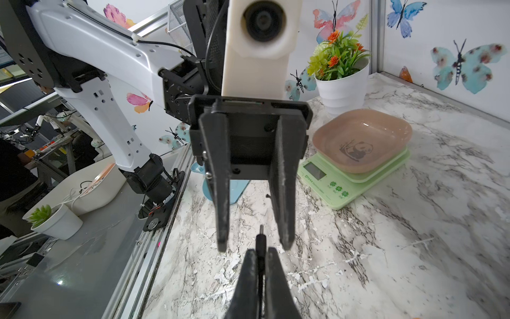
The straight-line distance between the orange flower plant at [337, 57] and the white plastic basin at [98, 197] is 34 in.
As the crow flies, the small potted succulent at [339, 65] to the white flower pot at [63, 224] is 37 in.
